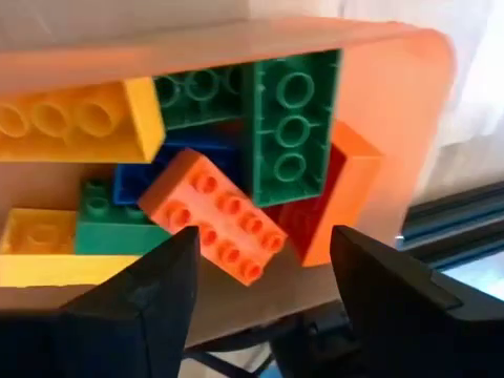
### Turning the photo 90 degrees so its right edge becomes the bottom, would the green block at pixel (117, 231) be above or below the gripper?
above

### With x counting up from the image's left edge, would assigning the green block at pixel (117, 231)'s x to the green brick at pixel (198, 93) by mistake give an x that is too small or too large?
too small

